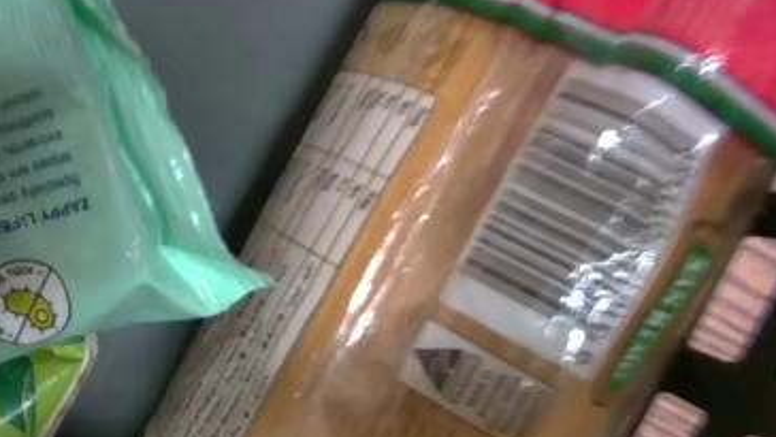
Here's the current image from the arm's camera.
Relative to the barcode, is the camera's pointing error a rightward one?
Options: no | yes
no

Which side of centre would the barcode appear on in a copy of this photo wrongly mirrored left-to-right twice, left or right?
Options: left | right
right

